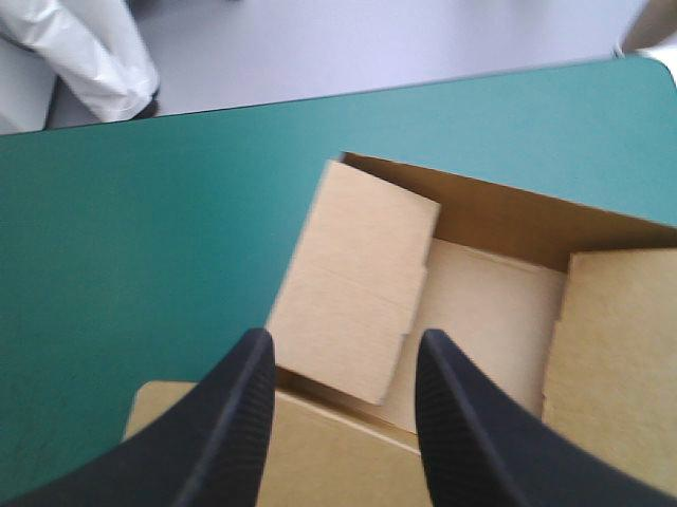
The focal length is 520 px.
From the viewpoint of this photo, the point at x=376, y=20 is 154.7 cm away.
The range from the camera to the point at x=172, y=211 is 57.5 cm.
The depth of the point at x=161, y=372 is 49.2 cm.
